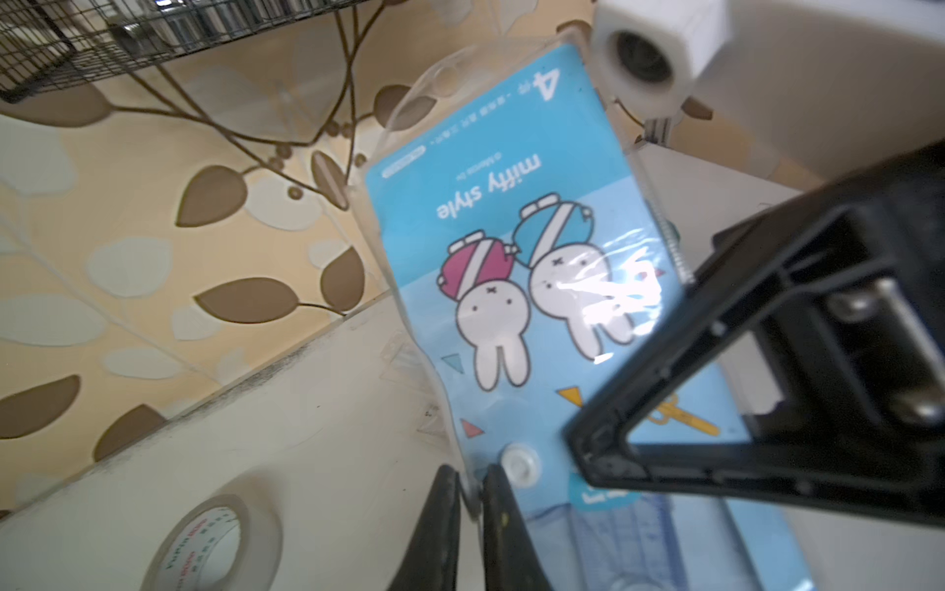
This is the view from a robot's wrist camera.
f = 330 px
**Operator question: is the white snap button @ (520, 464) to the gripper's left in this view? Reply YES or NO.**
NO

